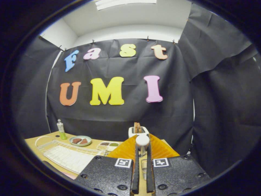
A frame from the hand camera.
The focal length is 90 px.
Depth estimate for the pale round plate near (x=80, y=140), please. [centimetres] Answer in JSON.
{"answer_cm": 56.3}
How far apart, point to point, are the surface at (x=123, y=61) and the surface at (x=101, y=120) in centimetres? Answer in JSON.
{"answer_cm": 75.0}
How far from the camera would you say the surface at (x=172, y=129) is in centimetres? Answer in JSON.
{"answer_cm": 74.3}
